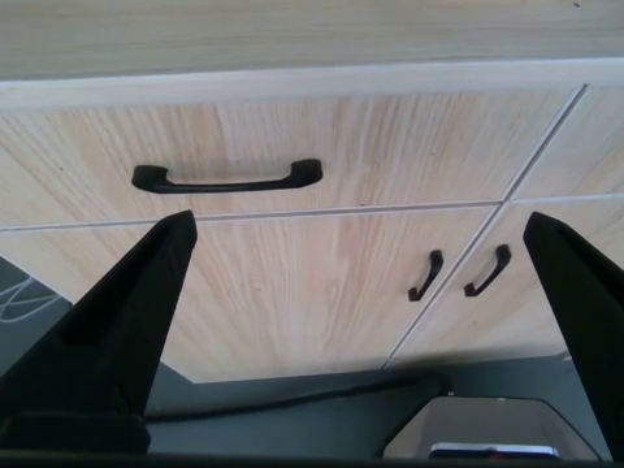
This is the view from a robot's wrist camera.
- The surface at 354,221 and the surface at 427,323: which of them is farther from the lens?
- the surface at 427,323
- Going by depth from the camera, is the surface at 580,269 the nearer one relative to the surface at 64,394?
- no
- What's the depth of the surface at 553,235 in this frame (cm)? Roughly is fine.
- about 12 cm
